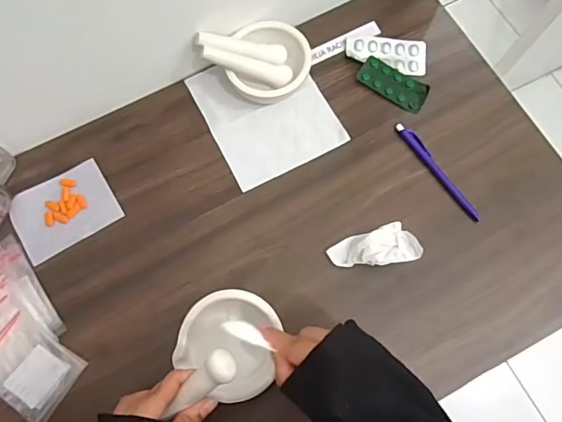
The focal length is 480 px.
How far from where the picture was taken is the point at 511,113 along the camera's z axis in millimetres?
566

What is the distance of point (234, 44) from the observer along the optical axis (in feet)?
1.74

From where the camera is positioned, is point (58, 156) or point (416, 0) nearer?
point (58, 156)

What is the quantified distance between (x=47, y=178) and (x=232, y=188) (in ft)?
0.71

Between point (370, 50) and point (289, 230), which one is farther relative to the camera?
point (370, 50)

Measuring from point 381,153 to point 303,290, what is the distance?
0.18 metres

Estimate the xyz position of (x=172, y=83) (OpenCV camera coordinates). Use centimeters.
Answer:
(-13.4, -15.7, 58.3)

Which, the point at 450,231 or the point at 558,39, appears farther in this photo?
the point at 558,39

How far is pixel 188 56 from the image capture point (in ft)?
1.87

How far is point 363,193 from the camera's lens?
544mm

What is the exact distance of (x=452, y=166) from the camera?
557mm

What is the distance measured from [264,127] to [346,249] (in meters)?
0.17

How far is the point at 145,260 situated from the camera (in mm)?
525

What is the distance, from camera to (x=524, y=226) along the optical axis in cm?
53.9

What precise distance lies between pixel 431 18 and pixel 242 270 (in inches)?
15.73

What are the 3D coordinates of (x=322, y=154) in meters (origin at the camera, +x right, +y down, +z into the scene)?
(0.048, -0.066, 0.559)

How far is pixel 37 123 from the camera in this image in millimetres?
575

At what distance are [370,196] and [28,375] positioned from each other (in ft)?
1.32

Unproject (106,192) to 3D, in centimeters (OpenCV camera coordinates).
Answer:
(-19.9, -2.1, 54.2)

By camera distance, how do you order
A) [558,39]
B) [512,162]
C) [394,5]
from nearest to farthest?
[512,162] < [394,5] < [558,39]

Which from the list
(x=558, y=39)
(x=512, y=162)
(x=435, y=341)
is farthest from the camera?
(x=558, y=39)

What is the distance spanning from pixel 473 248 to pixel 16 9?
0.62 metres

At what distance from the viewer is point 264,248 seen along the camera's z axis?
53.0cm
